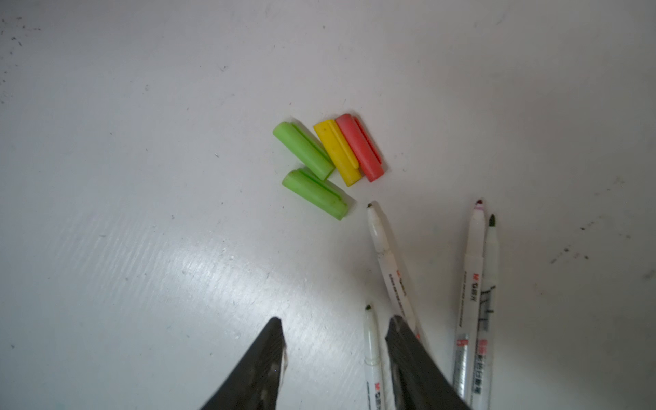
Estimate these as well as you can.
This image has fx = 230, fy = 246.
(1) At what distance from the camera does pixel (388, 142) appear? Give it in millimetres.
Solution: 147 millimetres
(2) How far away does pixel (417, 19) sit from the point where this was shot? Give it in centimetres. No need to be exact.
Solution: 15 centimetres
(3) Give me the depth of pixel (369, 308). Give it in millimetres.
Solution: 143 millimetres
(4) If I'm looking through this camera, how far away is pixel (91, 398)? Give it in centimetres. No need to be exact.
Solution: 15 centimetres
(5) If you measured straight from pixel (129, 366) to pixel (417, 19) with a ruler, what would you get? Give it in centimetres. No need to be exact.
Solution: 28 centimetres
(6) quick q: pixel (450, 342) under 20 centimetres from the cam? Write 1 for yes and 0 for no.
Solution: 1
